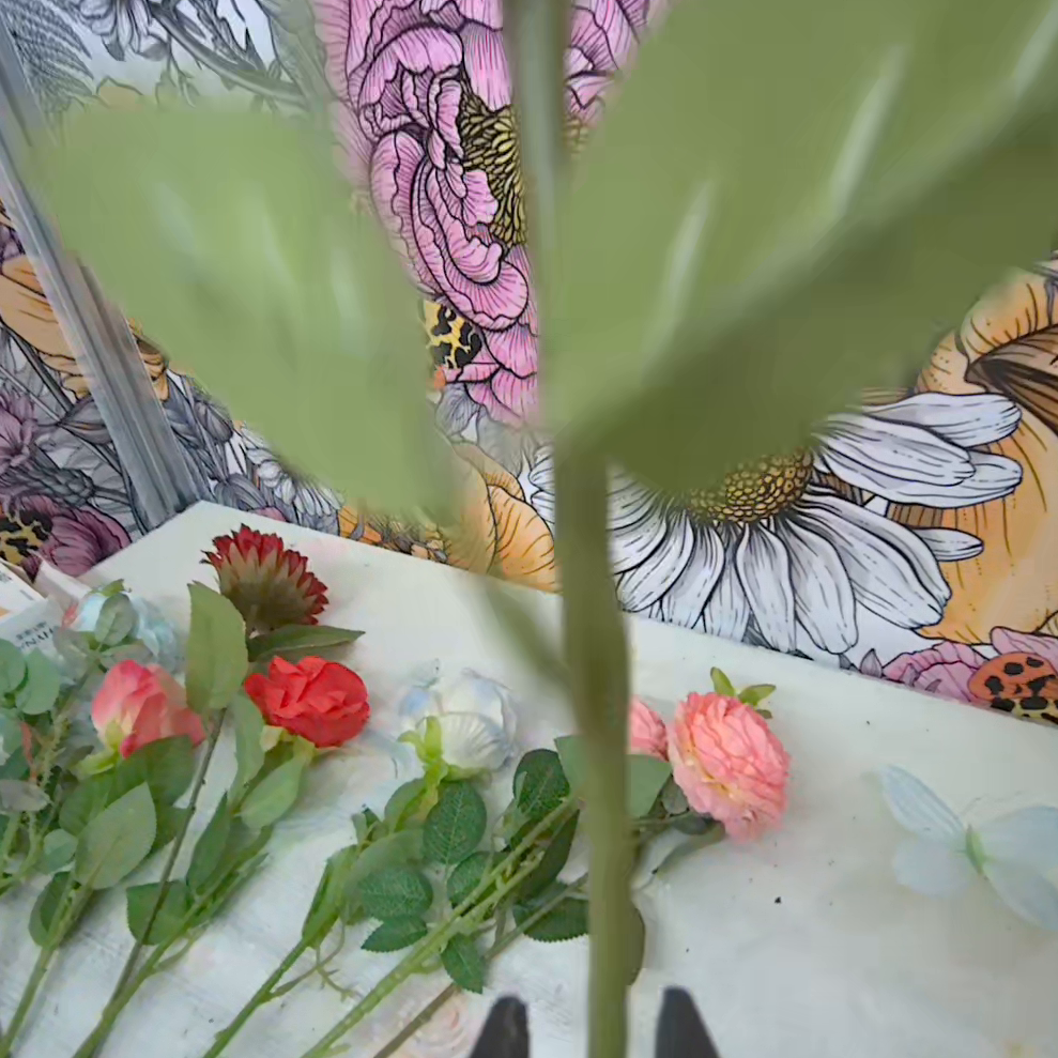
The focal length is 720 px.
What would the red flower located at (308,698) measure tip to tip in millimetres?
approx. 73 mm
